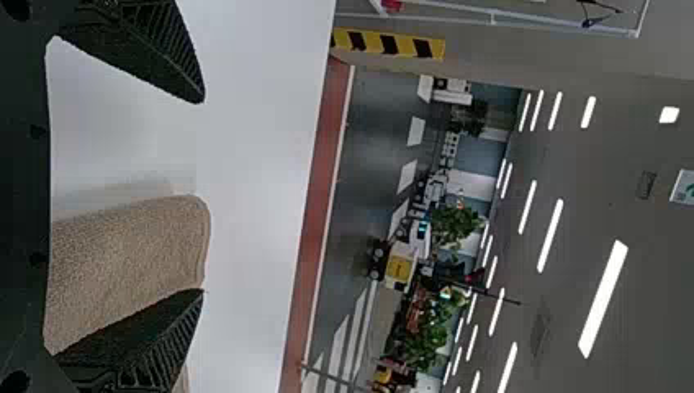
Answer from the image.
what is distance of the surface at x=665, y=180 to the camera
I need it in m. Answer: 3.07 m
Tell me whether the surface at x=436, y=226 is closer to the camera than the surface at x=606, y=115. Answer: no
Depth check: which is nearer the camera, the surface at x=423, y=182 or the surface at x=655, y=293? Answer: the surface at x=655, y=293
how far between the surface at x=655, y=293 and the surface at x=243, y=200
I need it in m. Answer: 3.63 m
what depth is the surface at x=635, y=244 at
I need it in m. Answer: 3.29 m
What's the z-distance of the surface at x=243, y=200 from the camera? I need it in m. Answer: 0.40 m
Give the 3D distance separating the surface at x=423, y=182 and the surface at x=436, y=226. I need it in m. Answer: 1.59 m
